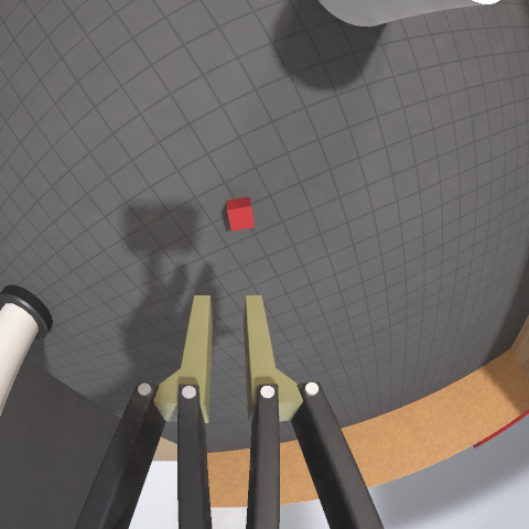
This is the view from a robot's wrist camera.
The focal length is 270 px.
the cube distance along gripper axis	9.7 cm
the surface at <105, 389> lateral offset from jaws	23.0 cm left
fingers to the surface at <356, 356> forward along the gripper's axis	10.4 cm
